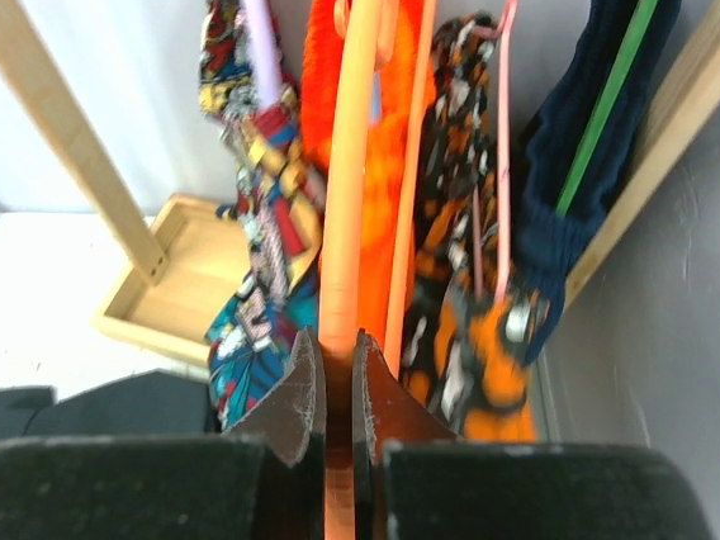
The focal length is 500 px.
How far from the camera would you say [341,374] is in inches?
4.42

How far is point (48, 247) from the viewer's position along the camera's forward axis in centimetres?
77.6

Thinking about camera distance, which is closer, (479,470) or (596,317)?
(479,470)

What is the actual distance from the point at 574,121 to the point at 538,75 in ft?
0.797

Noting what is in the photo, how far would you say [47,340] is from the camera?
686 mm

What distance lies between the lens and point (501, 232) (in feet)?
0.769

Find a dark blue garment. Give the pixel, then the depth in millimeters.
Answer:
[593,213], 259 millimeters

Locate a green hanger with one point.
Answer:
[600, 115]

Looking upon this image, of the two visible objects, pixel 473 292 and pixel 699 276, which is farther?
pixel 699 276

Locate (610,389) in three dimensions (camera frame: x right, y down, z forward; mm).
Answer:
(272, 130, 537)

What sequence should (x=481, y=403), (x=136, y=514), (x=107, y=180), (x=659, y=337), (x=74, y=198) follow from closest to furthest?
1. (x=136, y=514)
2. (x=481, y=403)
3. (x=659, y=337)
4. (x=107, y=180)
5. (x=74, y=198)

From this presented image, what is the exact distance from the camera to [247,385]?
1.941 ft

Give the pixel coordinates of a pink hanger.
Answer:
(502,162)

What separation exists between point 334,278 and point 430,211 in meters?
0.286

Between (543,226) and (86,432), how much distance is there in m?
0.573

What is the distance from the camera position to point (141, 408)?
60.2 cm

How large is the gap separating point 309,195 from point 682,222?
1.117ft

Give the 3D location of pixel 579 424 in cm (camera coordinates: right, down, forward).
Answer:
(27.0, 18.9, 60.7)

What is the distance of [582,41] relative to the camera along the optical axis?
0.367 metres

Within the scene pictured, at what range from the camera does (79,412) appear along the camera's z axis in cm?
58.8
